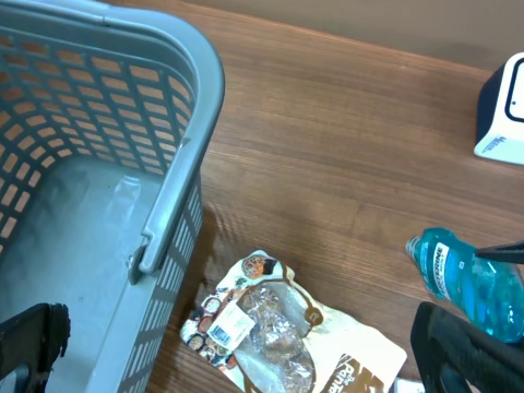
right or left: gripper position relative to the basket at pixel [55, 94] in the photo? Right
Tell me: right or left, which direction moves the gripper toward the mouthwash bottle at pixel [477, 282]? Right
Up or down in the image: which way must the basket at pixel [55, 94] move to reach the mouthwash bottle at pixel [477, 282]? Down
